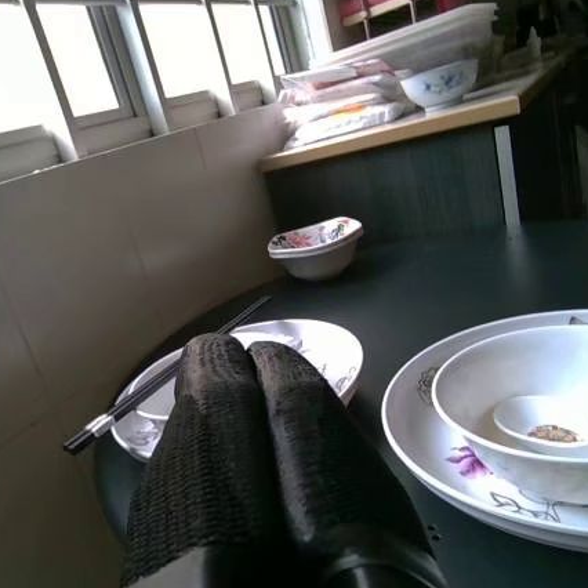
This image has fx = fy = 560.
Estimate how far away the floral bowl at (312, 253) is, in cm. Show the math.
True size ≈ 10.0 cm
Opposite edges: (281, 262), (355, 241)
Apparent size = √((355 − 281)² + (262 − 241)²) = 77 px
Distance = focal length × true size / apparent size = 560 × 10.0 / 77 = 72.7 cm
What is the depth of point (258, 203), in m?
0.91
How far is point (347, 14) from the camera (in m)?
1.19
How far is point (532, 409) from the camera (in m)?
0.34
